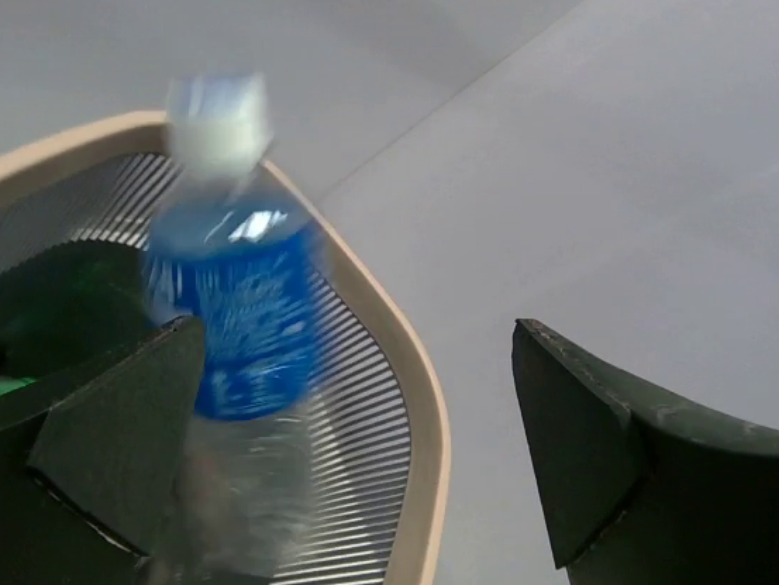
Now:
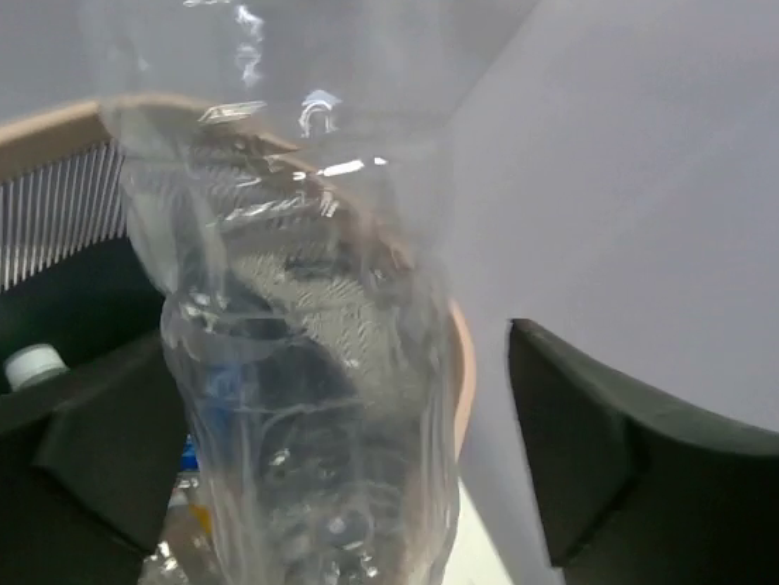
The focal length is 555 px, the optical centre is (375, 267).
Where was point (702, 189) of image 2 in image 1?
[629, 274]
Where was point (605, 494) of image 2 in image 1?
on the gripper
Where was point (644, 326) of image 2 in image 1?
hidden
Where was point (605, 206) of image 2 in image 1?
[541, 266]
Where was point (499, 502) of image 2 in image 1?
hidden
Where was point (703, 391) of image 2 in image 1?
hidden
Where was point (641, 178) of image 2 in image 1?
[579, 250]
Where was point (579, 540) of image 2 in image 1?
on the gripper
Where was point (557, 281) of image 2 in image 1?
[483, 324]
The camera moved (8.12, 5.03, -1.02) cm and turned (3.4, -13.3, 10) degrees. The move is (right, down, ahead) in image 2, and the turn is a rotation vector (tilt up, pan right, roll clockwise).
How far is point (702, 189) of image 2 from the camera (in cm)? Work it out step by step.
Match in image 1: (629, 274)
Lens distortion: small
Corrected for the turn = (629, 274) rotated by (-3.4, 13.3, -10) degrees = (806, 247)
Parallax in x = 806 - 702 = 104 px
Pixels from centre = 806 - 375 = 431 px
Depth = (focal length * move right - pixels from centre * move ahead) / parallax = (555 * 8.12 - 431 * (-1.02)) / 104 = (4506.6 - (-439.62)) / 104 = 4946.22 / 104 = 47.6 cm
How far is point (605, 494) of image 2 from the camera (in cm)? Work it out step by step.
Match in image 1: it moves with the camera, so can't triangulate
Depth by eye ≈ 8.5 cm
